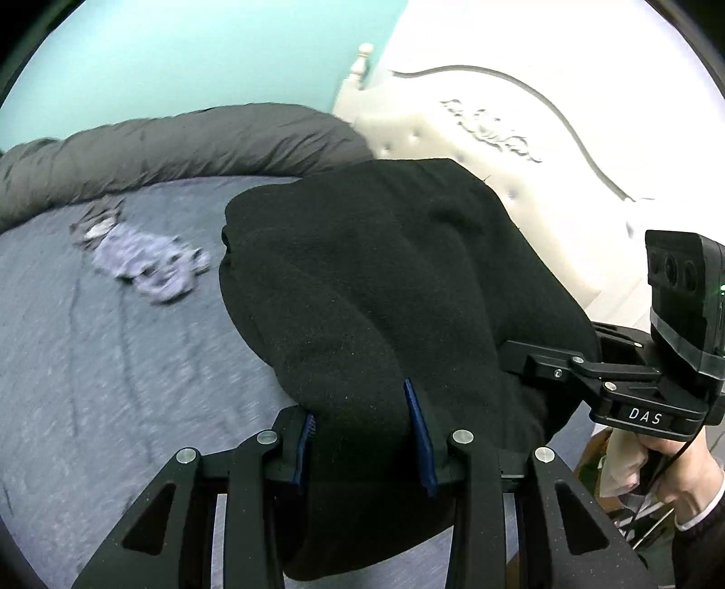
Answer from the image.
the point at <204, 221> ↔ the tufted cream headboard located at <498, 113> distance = 815 mm
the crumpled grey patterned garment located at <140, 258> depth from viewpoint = 365 mm
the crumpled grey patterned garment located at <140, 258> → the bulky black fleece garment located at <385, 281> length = 468 mm
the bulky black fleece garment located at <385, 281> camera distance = 119 mm
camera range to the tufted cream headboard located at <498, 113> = 575 mm
